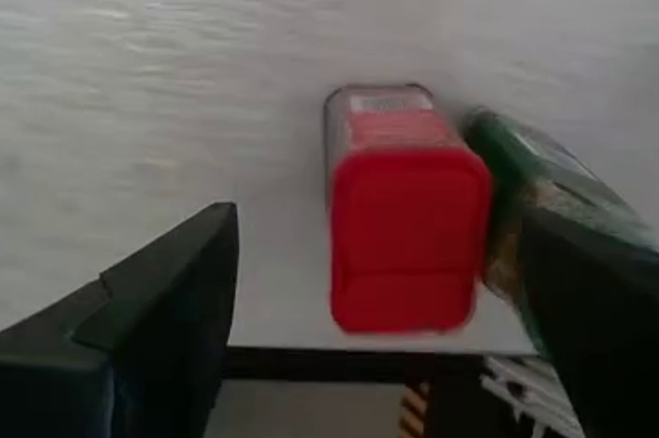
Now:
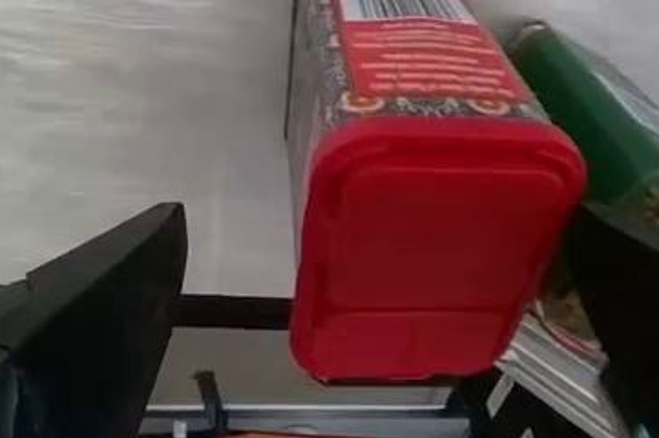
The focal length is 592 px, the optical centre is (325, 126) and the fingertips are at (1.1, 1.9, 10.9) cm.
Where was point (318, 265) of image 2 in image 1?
[341, 248]
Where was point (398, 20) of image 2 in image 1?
[385, 109]
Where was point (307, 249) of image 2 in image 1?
[334, 239]
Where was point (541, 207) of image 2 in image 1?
[467, 196]
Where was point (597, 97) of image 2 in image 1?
[513, 145]
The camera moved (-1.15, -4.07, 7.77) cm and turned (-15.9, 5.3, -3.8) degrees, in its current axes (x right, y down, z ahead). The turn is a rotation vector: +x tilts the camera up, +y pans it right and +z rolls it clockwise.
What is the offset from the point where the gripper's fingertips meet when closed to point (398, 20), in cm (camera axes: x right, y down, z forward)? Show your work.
In image 1: (385, 109)
Lens distortion: small
Without the rotation = (385, 109) rotated by (15.9, -5.3, 3.8) degrees = (338, -58)
Shift in y = -58 − 20 = -78 px
Pixels from centre = -58 − 126 = -184 px
Depth = (focal length × move down − pixels from centre × move ahead) / shift = (592 × (-4.07) − (-184) × 7.77) / (-78) = (-2409.44 − (-1429.68)) / (-78) = -979.76 / (-78) = 12.6 cm
Right of the camera = (x − centre x) × depth / focal length = (398 − 325) × 12.6 / 592 = 1.6 cm
Down from the camera = (y − centre y) × depth / focal length = (20 − 126) × 12.6 / 592 = -2.3 cm
From the fingertips = (right, down, depth) − fingertips = (1.6, -2.3, 12.6) − (1.1, 1.9, 10.9) = (0.5, -4.2, 1.7) cm
If I closed now, would that point be between the fingertips? no
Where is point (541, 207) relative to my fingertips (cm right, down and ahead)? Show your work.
In image 1: (467, 196)
Lens distortion: small
Without the rotation = (467, 196) rotated by (15.9, -5.3, 3.8) degrees = (411, 38)
Shift in y = 38 − 207 = -169 px
Pixels from centre = 38 − 126 = -88 px
Depth = (focal length × move down − pixels from centre × move ahead) / shift = (592 × (-4.07) − (-88) × 7.77) / (-169) = (-2409.44 − (-683.76)) / (-169) = -1725.68 / (-169) = 10.2 cm
Right of the camera = (x − centre x) × depth / focal length = (541 − 325) × 10.2 / 592 = 3.7 cm
Down from the camera = (y − centre y) × depth / focal length = (207 − 126) × 10.2 / 592 = 1.4 cm
From the fingertips = (right, down, depth) − fingertips = (3.7, 1.4, 10.2) − (1.1, 1.9, 10.9) = (2.6, -0.5, -0.7) cm
If I closed now, would that point be between the fingertips? maybe
